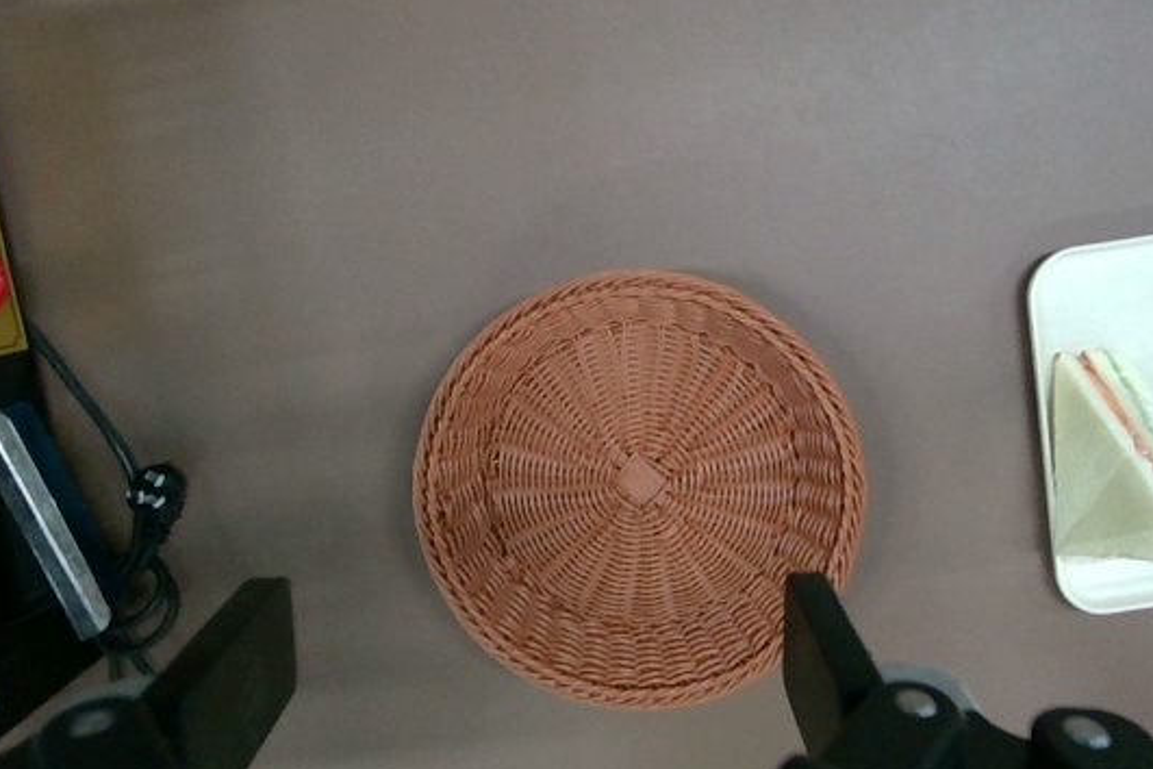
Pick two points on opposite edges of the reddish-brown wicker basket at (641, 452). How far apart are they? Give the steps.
Physical size ≈ 29.2 cm
Edge pixels: (493, 655), (777, 320)
Size in pixels = √((777 - 493)² + (655 - 320)²) = 439 px
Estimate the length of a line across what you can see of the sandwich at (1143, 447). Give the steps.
Physical size ≈ 11.9 cm
Edge pixels: (1143, 385), (1143, 559)
Size in pixels = 559 - 385 = 174 px
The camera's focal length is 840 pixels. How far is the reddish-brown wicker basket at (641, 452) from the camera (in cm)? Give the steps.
Depth = focal length × physical size / size in pixels = 840 × 29.2 / 439 = 55.9 cm
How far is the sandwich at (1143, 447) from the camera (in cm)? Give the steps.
Depth = focal length × physical size / size in pixels = 840 × 11.9 / 174 = 57.4 cm
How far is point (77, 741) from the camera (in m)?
0.098
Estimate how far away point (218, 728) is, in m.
0.119
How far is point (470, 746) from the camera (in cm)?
62.5
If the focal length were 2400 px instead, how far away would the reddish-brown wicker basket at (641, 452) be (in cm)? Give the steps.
Depth = focal length × physical size / size in pixels = 2400 × 29.2 / 439 = 159.6 cm
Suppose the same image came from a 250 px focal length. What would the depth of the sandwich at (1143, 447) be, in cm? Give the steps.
Depth = focal length × physical size / size in pixels = 250 × 11.9 / 174 = 17.1 cm
